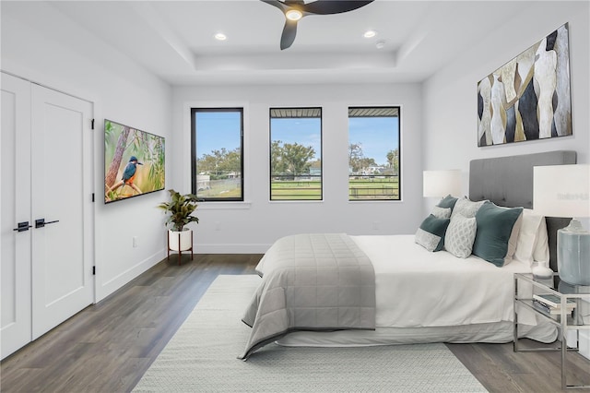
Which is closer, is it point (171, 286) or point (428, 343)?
point (428, 343)

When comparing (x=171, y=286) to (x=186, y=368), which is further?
(x=171, y=286)

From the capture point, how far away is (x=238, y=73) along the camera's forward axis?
15.0 feet

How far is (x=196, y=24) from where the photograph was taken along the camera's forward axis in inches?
142

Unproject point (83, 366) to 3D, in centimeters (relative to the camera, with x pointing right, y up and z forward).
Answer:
(-139, -111, 216)

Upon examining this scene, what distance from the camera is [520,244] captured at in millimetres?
2518

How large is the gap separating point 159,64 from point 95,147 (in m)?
1.57

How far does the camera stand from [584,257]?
196 centimetres

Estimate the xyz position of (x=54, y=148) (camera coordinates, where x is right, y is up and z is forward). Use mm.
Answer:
(-2011, 398, 2756)

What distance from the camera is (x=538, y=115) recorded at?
8.70ft

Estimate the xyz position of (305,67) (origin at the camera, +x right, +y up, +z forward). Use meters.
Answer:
(0.14, 1.75, 4.47)

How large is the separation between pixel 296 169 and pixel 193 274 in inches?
90.8

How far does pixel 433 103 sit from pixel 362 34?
1562 mm

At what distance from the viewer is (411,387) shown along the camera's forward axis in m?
1.92

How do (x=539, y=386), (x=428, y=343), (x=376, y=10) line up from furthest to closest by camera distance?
(x=376, y=10) → (x=428, y=343) → (x=539, y=386)

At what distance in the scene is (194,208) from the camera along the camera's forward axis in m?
4.73

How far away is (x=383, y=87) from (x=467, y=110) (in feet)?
5.41

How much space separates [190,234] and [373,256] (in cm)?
303

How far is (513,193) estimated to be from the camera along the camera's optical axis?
285cm

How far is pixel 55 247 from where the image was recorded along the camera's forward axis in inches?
110

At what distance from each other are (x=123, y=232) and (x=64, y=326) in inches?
49.9

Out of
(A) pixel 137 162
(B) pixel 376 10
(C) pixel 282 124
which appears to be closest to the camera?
(B) pixel 376 10

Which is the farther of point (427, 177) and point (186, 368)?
point (427, 177)
